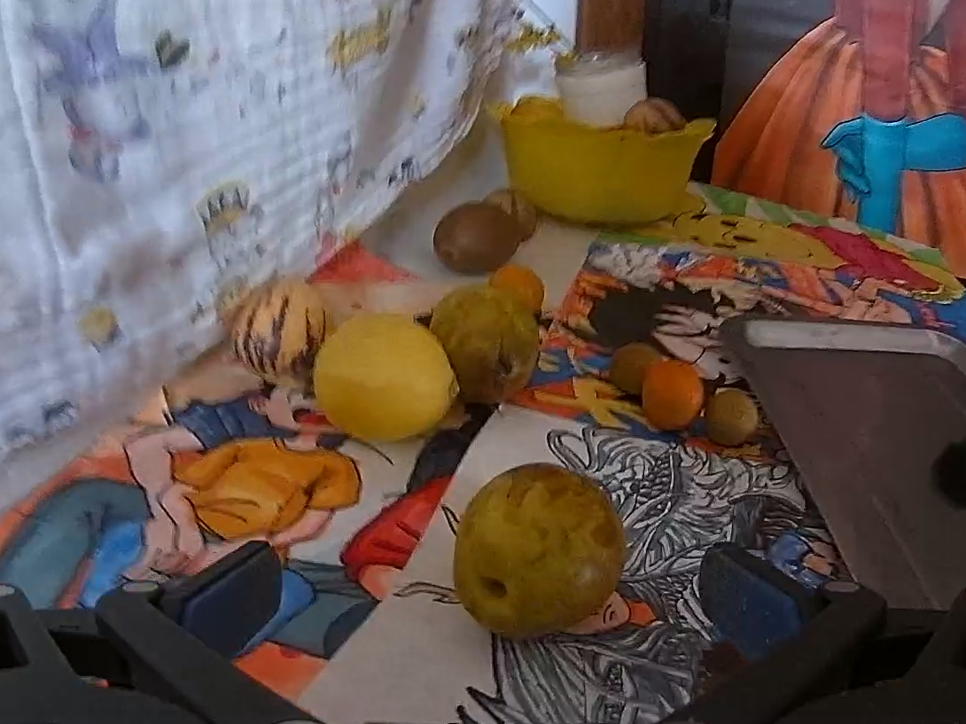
<question>Someone named the side of the small orange at 673,394 that the lemon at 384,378 is on and got it wrong. Which side did they name, left or right?</question>
<answer>Right.</answer>
<question>If a line-scan sensor read this frame column by column starting from the right edge, which would it capture first, the small orange at 673,394 or the striped fruit at 280,323?</question>
<answer>The small orange.</answer>
